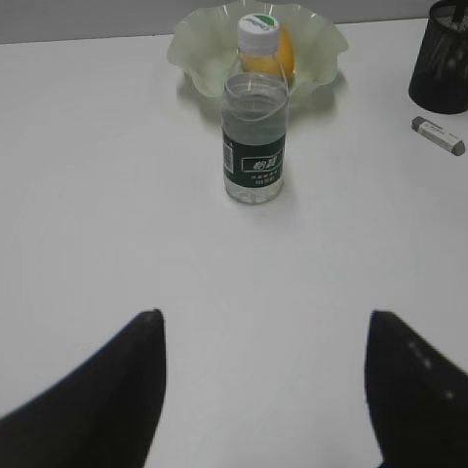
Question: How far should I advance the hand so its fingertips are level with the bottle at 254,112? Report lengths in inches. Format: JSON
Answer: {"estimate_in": 11.6}

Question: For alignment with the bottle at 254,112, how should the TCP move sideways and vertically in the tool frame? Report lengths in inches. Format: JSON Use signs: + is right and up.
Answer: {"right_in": -0.1, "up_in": 0.5}

